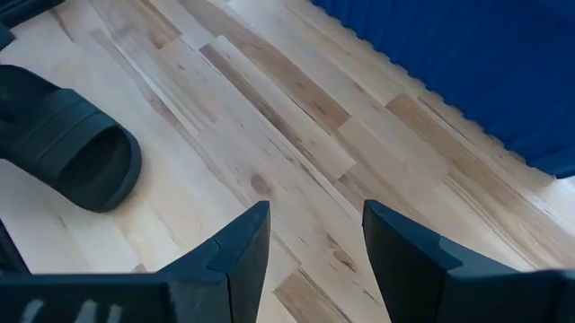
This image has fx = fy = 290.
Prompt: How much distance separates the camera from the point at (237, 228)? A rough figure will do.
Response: 8 centimetres.

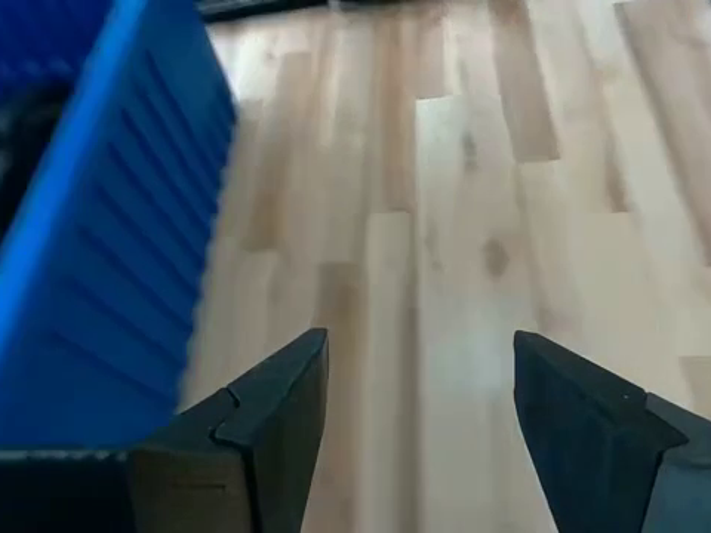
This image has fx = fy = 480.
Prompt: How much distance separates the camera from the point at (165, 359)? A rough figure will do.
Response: 37 centimetres.

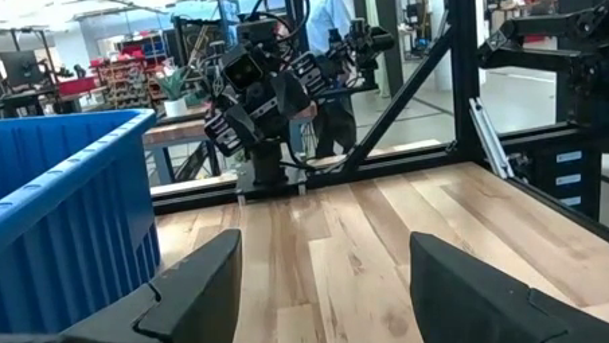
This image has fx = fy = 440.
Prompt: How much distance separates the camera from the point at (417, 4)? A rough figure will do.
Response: 495 centimetres.

